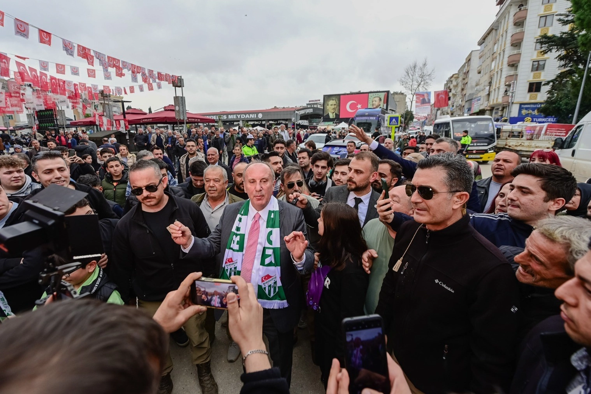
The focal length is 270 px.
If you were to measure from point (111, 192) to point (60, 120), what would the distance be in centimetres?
2281

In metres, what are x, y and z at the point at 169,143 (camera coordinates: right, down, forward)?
(-8.97, -3.85, 19.34)

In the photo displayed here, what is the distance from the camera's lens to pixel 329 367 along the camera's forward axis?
2383mm

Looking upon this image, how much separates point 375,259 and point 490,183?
2.88m

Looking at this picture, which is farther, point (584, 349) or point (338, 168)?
point (338, 168)

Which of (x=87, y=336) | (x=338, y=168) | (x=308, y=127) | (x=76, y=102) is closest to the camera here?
(x=87, y=336)

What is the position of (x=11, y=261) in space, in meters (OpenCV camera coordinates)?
(-2.32, 0.53, 2.21)

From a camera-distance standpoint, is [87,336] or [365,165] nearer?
[87,336]

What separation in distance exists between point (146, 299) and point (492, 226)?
3.27 meters

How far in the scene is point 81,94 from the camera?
60.5 ft

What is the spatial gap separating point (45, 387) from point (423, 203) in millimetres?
1844

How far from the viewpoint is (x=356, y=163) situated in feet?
10.9

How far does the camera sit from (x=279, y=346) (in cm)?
243

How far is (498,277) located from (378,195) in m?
1.94

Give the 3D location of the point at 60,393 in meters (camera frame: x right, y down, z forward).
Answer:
(-0.43, 0.36, 0.50)

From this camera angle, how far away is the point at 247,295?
117 centimetres

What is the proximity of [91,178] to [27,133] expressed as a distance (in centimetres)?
4241

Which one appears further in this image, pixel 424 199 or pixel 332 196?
pixel 332 196

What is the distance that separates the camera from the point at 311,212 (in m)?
3.00

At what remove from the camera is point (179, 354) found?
3105 mm

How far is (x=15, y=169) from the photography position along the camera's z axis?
3260 millimetres

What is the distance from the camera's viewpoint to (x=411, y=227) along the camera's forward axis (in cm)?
201

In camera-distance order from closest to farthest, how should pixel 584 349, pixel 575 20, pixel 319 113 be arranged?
pixel 584 349, pixel 575 20, pixel 319 113
